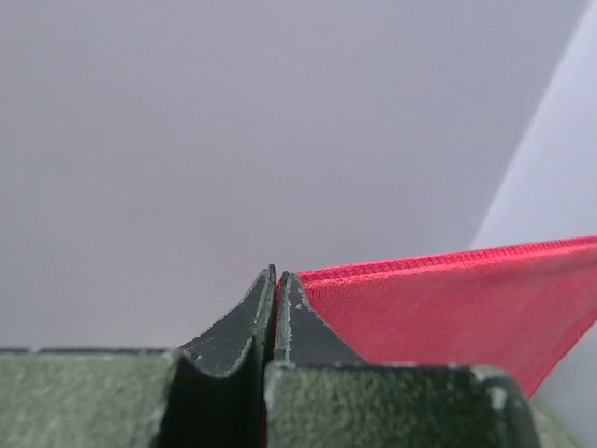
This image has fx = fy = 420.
Please report the distance between the lens and the spot at column 304, row 165. -> 66.0cm
Please report the distance between the lens and the spot at column 219, row 22. -> 49.5cm
Please report the distance between the lens and the spot at column 292, row 1. -> 51.7cm
